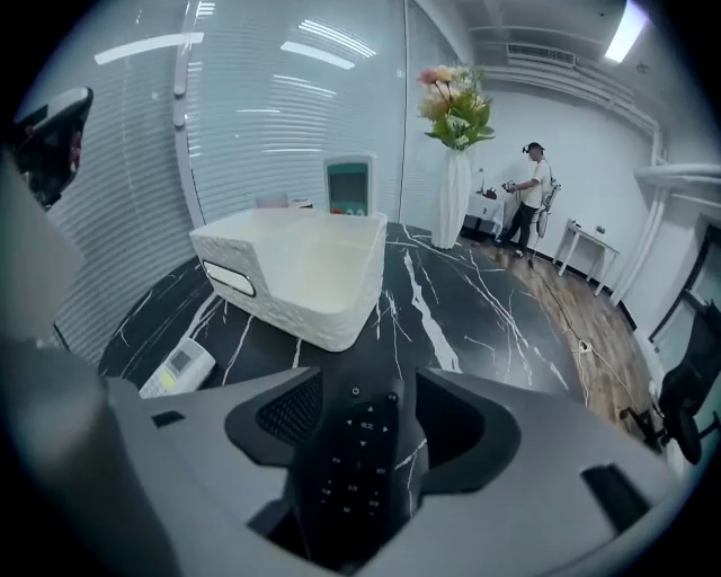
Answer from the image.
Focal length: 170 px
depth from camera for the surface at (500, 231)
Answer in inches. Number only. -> 86.0
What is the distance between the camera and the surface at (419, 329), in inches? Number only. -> 7.1
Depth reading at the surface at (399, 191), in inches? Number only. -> 41.6
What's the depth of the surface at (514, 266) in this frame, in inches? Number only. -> 72.2
